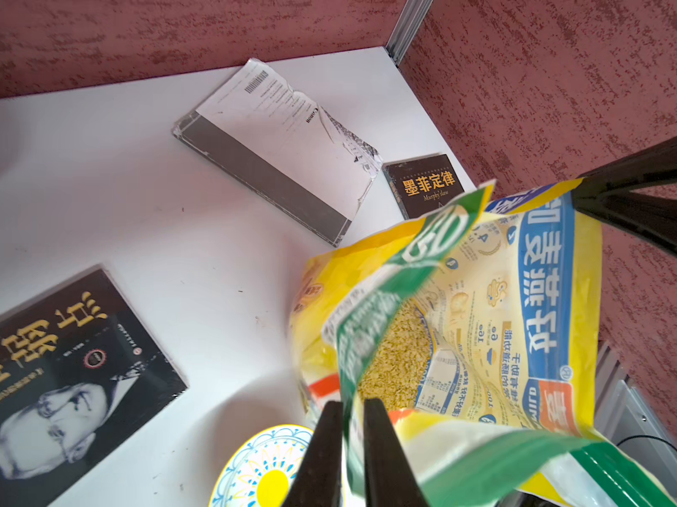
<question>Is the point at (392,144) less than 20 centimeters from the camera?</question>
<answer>no</answer>
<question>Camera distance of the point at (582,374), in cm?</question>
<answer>14.7 centimeters, roughly.</answer>
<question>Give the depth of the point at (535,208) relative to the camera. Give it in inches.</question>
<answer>Maybe 6.2 inches.</answer>
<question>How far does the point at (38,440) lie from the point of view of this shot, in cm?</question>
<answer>Roughly 25.3 centimeters from the viewpoint.</answer>
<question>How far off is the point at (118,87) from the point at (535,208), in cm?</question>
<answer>I'd say 49.2 centimeters.</answer>
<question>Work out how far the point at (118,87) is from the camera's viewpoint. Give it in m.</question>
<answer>It's about 0.386 meters away.</answer>
